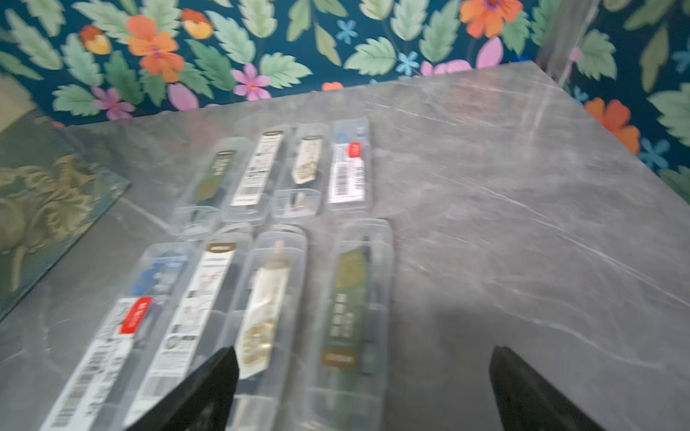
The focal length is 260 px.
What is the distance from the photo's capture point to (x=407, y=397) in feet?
0.474

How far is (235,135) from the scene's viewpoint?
35.9 centimetres

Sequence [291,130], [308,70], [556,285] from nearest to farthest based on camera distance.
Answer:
[556,285] → [291,130] → [308,70]

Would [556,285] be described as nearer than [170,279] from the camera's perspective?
Yes

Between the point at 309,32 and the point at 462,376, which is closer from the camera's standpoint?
the point at 462,376

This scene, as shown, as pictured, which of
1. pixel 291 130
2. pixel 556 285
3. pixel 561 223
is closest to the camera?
pixel 556 285

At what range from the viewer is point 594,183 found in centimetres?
21.6

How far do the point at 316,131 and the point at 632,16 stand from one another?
366 mm

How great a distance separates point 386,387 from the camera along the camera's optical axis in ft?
0.490

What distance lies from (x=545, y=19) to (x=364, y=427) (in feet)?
1.578

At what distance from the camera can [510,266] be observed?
181 millimetres

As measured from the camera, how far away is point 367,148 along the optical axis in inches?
10.65

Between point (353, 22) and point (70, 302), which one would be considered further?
point (353, 22)

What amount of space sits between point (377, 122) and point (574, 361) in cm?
27.6

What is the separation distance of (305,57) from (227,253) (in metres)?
0.301

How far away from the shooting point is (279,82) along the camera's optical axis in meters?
0.404

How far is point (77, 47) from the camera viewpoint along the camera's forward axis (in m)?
0.390

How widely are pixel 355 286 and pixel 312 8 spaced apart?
1.125ft

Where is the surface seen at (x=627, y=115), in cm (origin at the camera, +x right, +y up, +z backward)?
(31.0, 10.2, -27.3)

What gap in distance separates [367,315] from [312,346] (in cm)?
4.0

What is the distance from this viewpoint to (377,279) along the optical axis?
7.50 inches

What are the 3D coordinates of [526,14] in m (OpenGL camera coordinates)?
(0.242, 0.249, -0.336)

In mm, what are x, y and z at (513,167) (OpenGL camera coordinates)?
(159, 42, -240)
